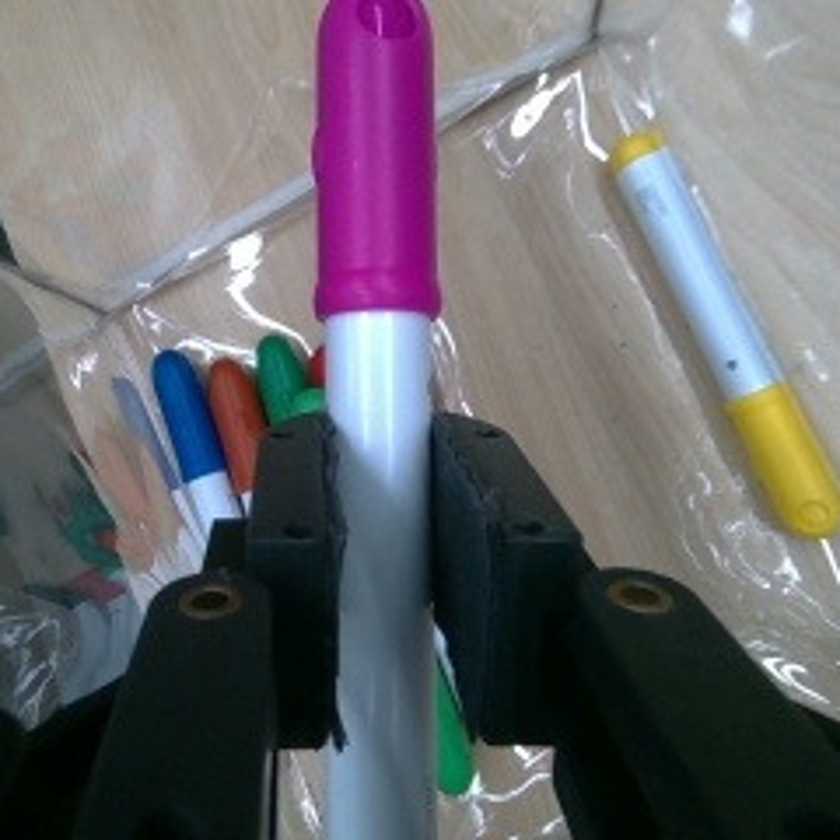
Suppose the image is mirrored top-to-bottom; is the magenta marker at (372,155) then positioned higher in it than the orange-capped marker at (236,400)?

No

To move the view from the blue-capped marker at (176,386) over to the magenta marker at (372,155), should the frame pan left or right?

Right

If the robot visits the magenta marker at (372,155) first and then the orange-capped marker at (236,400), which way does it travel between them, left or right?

Left

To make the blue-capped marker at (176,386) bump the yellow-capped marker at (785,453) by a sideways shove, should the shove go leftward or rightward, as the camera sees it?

Rightward

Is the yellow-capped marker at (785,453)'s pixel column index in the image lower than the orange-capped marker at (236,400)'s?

No

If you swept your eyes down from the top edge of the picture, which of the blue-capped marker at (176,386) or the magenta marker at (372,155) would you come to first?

The magenta marker

